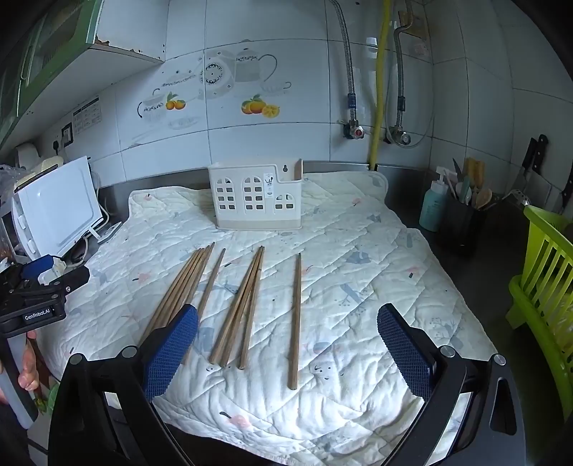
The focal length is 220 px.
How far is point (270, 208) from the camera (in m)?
0.451
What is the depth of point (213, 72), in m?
0.434
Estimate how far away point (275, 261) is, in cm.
37.6
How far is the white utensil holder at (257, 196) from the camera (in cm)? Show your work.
Real span ≈ 18.9 cm
Edge pixels: (212, 197), (301, 194)
Apparent span = √((301 - 212)² + (197 - 194)²) = 89 px
Distance = focal length · real span / apparent span = 220 · 18.9 / 89 = 46.7 cm
